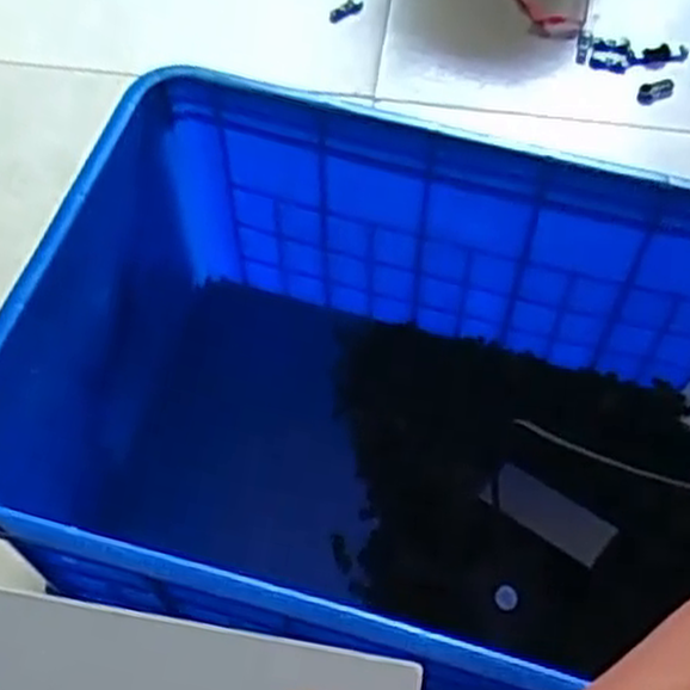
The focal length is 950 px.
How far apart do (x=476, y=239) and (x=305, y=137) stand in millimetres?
176

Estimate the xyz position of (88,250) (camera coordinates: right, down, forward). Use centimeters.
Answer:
(-21.6, -8.0, 81.7)

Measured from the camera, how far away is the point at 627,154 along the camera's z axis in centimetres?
124.6

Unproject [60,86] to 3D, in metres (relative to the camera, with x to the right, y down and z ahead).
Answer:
(-0.366, -0.333, 1.245)

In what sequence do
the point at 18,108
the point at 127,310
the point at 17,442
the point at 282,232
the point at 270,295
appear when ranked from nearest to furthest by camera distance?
the point at 17,442
the point at 127,310
the point at 282,232
the point at 270,295
the point at 18,108

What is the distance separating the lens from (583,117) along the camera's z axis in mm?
1218

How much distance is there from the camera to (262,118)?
822 mm

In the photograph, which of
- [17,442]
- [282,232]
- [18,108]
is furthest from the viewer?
[18,108]

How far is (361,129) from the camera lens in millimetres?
804

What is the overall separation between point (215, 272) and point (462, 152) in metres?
0.345

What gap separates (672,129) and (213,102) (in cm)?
66.3

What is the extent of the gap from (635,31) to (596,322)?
0.561 meters

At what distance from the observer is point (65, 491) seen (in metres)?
0.812

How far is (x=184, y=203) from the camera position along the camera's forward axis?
3.126ft

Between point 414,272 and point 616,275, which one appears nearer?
point 616,275

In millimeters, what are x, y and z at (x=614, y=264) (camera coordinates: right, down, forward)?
(234, -70, 822)

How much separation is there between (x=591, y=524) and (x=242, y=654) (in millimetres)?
578

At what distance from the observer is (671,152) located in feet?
3.994

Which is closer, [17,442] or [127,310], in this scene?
[17,442]

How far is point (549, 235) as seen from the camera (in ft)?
2.687

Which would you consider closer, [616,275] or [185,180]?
[616,275]

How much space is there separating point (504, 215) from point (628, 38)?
23.56 inches

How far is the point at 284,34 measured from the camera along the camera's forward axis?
143.2 centimetres
